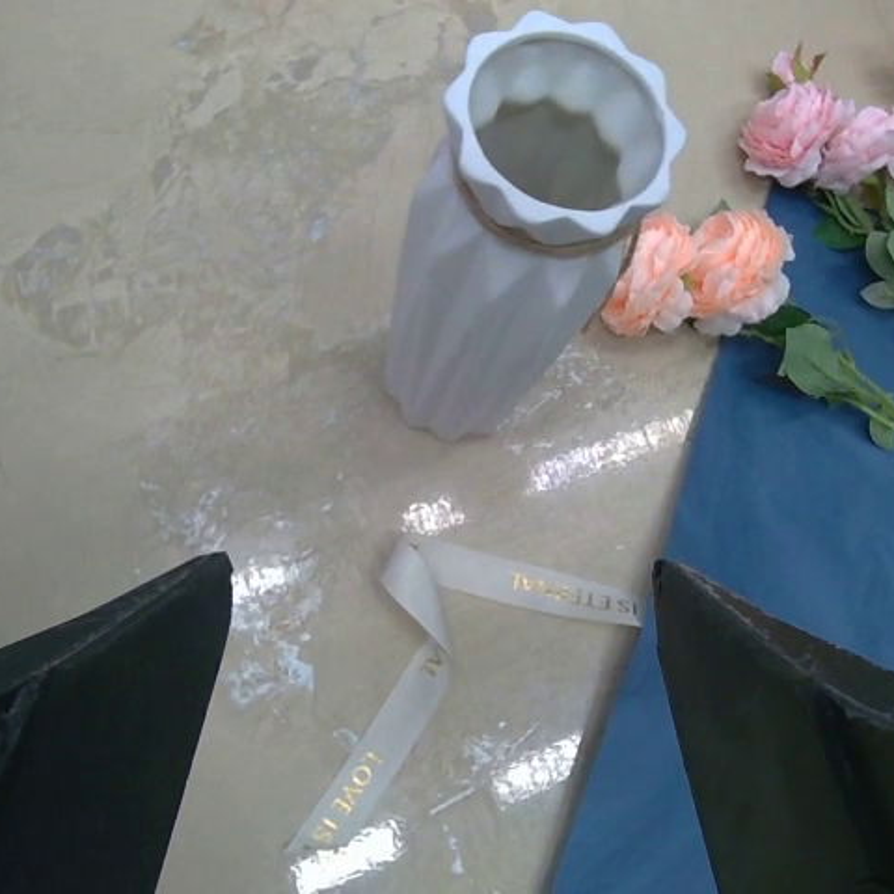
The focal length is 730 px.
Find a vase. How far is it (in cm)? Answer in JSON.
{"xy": [548, 172], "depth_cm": 25.7}
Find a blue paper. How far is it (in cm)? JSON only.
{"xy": [874, 550], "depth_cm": 45.8}
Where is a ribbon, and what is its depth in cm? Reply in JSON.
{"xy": [423, 567], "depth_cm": 38.9}
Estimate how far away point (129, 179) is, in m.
0.426
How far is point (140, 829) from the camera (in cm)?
10.7
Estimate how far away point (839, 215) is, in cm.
49.3
